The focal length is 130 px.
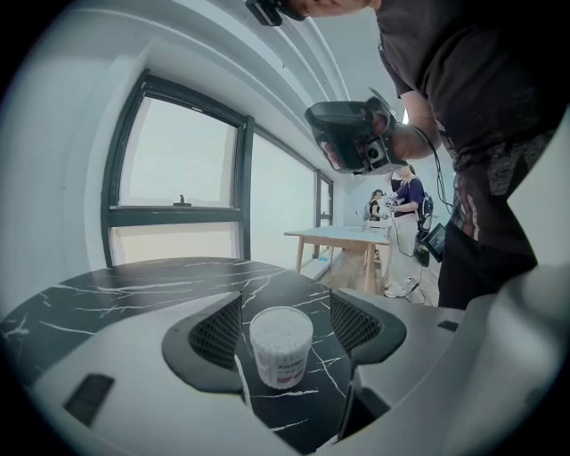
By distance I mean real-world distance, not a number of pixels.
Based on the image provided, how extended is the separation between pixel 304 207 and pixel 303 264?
0.938 m

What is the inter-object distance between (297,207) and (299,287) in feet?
5.303

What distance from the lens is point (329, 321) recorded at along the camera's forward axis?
18.9 cm

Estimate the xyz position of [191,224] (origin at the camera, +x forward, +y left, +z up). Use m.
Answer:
(0.774, 0.610, 0.015)

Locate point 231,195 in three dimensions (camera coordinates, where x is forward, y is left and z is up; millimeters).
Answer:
(1006, 431, 251)

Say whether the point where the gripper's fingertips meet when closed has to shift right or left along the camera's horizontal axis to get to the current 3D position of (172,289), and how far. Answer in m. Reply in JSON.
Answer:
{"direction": "left", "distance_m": 0.269}

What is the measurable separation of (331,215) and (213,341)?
10.750 feet

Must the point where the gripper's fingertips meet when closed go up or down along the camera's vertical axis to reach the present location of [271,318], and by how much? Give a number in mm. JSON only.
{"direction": "down", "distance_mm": 30}

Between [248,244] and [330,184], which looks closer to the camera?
[248,244]

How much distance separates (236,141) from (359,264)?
2628 mm

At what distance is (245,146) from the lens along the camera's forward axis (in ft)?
3.160

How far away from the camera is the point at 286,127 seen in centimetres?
114.0

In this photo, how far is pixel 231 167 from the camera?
98.2 cm

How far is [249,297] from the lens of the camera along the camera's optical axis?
25.7 cm

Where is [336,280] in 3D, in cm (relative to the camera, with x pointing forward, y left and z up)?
(178.0, -71.9, -75.6)

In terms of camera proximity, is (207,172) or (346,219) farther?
(346,219)

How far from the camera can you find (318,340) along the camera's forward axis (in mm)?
151

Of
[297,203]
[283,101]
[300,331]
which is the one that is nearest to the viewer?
[300,331]

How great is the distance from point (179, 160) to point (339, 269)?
244.9 centimetres

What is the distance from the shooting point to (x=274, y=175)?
1.412m

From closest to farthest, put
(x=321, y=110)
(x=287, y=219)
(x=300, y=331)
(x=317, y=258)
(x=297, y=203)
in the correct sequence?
(x=300, y=331) < (x=321, y=110) < (x=287, y=219) < (x=297, y=203) < (x=317, y=258)

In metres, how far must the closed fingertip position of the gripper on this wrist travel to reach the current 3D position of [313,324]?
0.130

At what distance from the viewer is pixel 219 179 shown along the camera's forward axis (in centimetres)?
92.0

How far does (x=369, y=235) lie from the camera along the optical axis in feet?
3.215

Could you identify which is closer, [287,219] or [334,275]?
[287,219]

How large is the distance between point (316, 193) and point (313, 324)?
2.342 metres

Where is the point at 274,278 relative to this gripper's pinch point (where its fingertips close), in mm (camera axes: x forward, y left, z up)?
(237, 37, -84)
